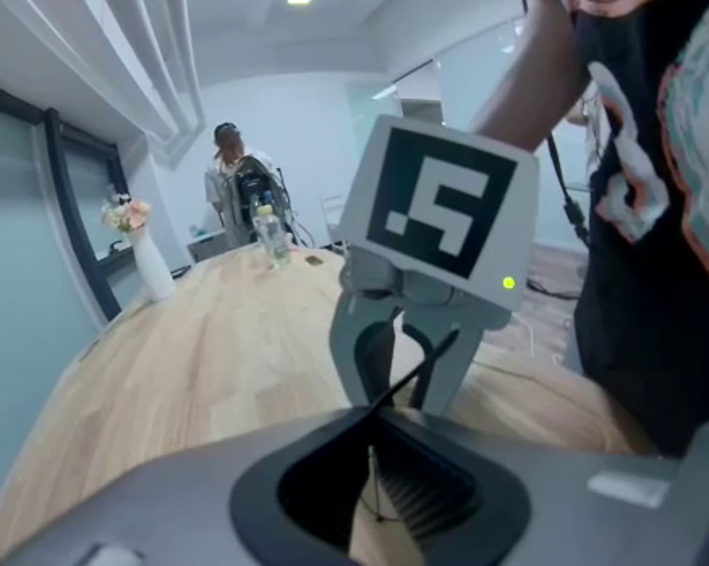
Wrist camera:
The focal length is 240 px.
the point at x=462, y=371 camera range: 13.6 centimetres
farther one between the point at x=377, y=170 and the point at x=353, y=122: The point at x=353, y=122
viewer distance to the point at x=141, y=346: 40.9 centimetres
